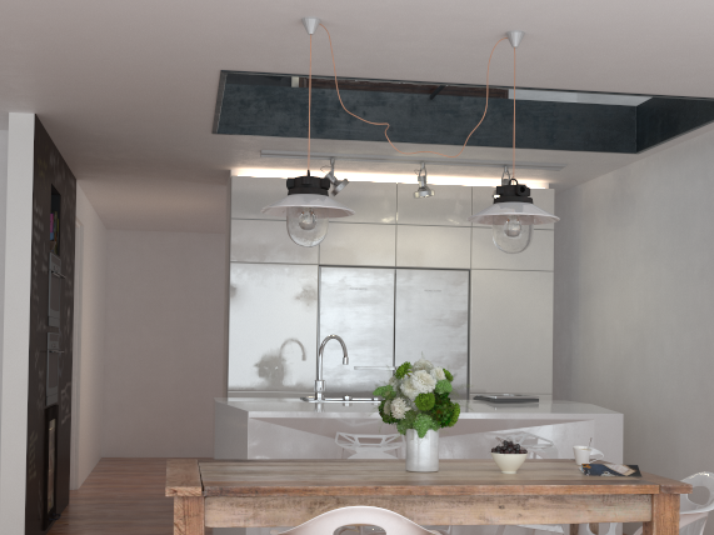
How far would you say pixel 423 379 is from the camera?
14.0ft

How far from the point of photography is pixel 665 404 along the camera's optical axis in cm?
686

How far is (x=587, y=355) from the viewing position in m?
8.23

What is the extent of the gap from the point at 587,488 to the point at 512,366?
166 inches

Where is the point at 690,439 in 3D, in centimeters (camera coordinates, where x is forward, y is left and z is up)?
(650, -198, -102)

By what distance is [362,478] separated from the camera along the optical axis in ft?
13.3

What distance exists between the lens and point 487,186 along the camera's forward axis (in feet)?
27.0

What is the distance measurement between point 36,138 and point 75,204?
2.35m

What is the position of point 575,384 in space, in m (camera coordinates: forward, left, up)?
(8.44, -1.68, -0.90)

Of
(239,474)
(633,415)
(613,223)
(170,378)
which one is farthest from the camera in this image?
(170,378)

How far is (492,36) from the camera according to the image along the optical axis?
4.61 meters

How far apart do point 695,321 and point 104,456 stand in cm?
758

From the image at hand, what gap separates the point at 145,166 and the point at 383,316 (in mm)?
2022

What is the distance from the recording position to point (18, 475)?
20.1 ft

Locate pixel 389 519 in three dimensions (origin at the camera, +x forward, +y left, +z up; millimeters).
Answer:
(3507, -104, -805)

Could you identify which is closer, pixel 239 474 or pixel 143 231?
pixel 239 474

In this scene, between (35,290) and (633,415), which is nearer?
(35,290)

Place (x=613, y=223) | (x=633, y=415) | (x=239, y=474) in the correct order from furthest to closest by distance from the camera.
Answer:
(x=613, y=223) → (x=633, y=415) → (x=239, y=474)

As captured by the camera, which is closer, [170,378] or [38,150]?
[38,150]

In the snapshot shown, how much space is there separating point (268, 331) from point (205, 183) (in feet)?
4.96

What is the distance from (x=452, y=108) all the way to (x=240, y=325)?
2.20 meters

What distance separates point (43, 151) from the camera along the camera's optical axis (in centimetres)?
662

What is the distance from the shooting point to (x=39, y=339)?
21.5 ft
